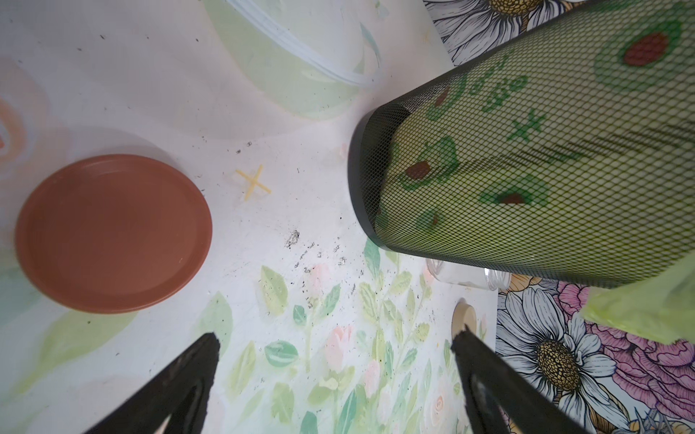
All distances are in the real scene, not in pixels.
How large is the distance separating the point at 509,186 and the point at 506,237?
0.040 m

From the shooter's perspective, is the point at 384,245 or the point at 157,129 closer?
the point at 157,129

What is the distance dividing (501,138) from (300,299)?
0.667ft

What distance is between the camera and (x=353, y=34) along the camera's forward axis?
0.300 meters

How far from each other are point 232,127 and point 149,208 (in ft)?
0.272

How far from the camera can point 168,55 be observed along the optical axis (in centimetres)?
16.2

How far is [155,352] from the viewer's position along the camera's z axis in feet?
0.495

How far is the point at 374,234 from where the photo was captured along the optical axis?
0.292 m

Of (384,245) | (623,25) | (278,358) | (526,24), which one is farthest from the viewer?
(526,24)

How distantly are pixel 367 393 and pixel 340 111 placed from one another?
0.312 m

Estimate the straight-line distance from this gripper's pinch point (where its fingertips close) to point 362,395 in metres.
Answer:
0.242

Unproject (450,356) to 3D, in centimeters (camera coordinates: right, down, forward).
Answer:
(20.8, 25.9, 45.8)

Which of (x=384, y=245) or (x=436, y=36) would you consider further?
(x=436, y=36)

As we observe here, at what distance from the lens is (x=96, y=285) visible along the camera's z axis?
0.398ft

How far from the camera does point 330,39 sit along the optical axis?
0.887ft

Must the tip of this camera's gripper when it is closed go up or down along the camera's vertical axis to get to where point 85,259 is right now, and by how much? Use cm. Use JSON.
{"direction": "up", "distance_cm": 2.8}

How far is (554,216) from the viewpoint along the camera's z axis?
158 millimetres

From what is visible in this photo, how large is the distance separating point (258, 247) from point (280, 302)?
51mm

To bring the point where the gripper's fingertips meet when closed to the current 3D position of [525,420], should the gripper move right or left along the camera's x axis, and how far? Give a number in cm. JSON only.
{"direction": "right", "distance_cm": 4.8}

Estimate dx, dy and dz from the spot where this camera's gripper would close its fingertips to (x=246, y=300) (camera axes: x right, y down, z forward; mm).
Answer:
(-74, 16, 96)

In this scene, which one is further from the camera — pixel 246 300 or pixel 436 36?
pixel 436 36

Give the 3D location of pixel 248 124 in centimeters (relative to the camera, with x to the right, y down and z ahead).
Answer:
(-7.5, -6.6, 19.9)

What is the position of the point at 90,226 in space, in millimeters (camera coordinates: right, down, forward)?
(-124, 8, 120)

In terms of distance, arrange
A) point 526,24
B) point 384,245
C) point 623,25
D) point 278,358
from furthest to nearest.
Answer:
point 526,24 → point 384,245 → point 278,358 → point 623,25

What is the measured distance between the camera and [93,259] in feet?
0.397

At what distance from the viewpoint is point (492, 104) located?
0.580 feet

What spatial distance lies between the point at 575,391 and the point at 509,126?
2.537 feet
